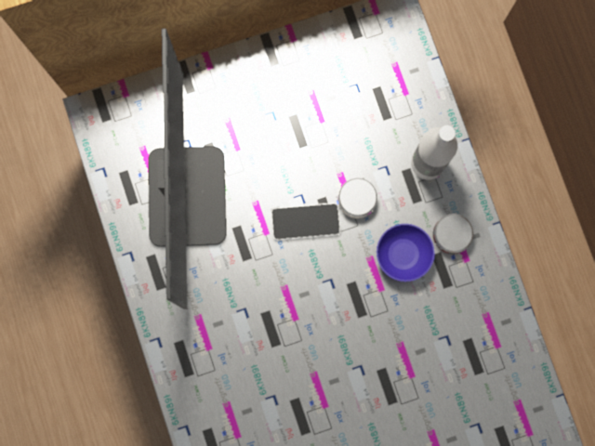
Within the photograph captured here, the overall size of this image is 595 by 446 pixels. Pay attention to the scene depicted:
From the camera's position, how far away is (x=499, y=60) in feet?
10.125

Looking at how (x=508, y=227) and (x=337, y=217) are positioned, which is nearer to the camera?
(x=337, y=217)

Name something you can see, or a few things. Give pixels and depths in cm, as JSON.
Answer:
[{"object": "can", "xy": [357, 198], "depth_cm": 234.0}, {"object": "phone", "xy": [305, 221], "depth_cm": 235.9}]

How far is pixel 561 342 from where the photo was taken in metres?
2.978

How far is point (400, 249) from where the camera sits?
2.356m

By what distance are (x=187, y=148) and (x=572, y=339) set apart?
1263 millimetres

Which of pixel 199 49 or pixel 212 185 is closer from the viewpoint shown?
pixel 212 185

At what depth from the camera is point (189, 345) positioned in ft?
7.646

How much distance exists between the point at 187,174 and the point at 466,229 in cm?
61.9

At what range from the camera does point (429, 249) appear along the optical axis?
233.4 centimetres

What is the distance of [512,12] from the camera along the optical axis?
2.984 meters

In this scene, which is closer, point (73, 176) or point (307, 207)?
point (307, 207)

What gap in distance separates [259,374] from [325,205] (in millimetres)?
394

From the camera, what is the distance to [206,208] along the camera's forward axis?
2361mm

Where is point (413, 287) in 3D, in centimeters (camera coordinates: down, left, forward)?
(14.0, -25.2, 234.9)

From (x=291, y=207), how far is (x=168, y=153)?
0.445 m

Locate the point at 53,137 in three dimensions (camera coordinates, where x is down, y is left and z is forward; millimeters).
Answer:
(-240, 689, 3052)

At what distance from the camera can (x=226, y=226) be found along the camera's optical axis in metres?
2.357
